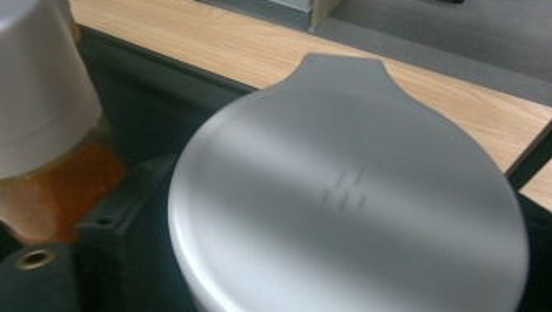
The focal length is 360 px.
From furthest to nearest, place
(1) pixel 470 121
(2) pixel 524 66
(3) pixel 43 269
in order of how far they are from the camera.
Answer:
(2) pixel 524 66 > (1) pixel 470 121 > (3) pixel 43 269

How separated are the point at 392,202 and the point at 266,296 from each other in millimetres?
32

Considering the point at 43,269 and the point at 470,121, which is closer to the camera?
the point at 43,269

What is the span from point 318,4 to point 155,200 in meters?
1.763

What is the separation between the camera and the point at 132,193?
0.082 meters

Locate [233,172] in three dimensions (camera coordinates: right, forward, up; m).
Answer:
(-0.009, 0.077, -0.004)

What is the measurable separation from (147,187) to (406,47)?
68.85 inches

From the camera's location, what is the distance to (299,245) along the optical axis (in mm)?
67

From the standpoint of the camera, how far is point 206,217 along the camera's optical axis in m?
0.070

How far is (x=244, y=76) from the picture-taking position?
0.363 meters

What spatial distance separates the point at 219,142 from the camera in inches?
3.23

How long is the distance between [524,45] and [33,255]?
81.89 inches

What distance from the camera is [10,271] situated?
0.063 m

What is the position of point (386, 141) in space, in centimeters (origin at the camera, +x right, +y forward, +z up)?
(2.6, 8.4, 0.3)

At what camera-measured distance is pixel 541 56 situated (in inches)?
63.26

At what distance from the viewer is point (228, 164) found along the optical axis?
0.078 m

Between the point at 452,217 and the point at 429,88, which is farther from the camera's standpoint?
the point at 429,88

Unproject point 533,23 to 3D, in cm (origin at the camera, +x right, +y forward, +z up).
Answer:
(129.9, 181.7, 66.7)

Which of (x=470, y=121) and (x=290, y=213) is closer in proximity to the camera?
(x=290, y=213)

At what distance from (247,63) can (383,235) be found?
0.332 meters

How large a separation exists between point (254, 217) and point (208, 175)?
14mm

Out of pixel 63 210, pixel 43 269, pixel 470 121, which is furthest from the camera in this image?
pixel 470 121

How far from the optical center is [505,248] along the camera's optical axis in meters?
0.067
